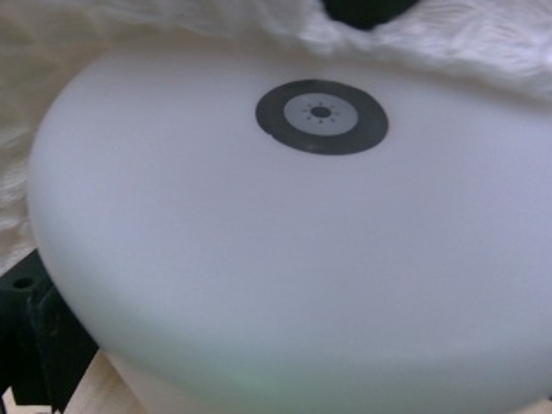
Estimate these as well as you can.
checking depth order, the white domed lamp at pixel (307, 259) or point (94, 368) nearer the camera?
The white domed lamp at pixel (307, 259) is closest.
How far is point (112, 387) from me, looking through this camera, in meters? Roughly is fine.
Looks like 0.14 meters.
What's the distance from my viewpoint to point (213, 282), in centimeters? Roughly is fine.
The camera is 3 centimeters from point (213, 282).
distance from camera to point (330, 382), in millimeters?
Close to 31 millimeters.
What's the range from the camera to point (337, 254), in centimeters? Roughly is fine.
Around 4 centimeters.
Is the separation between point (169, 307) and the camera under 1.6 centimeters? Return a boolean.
false
